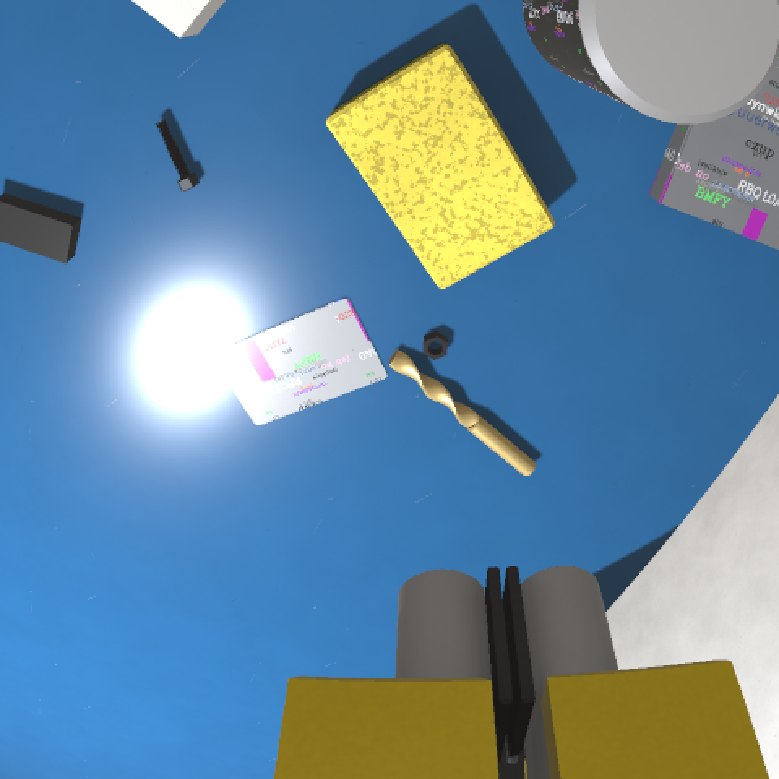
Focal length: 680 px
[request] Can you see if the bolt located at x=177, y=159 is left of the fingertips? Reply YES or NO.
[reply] YES
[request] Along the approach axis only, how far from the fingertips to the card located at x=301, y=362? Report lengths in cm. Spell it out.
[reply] twenty-six centimetres
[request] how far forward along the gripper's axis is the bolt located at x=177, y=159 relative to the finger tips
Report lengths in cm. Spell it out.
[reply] twenty-five centimetres
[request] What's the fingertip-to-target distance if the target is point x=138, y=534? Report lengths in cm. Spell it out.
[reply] forty-two centimetres
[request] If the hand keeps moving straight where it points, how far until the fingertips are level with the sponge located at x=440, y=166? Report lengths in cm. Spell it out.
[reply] twenty-four centimetres
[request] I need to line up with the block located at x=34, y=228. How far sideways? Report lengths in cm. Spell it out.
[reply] left: twenty-one centimetres
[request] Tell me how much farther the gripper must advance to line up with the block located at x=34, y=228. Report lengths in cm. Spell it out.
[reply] twenty-five centimetres
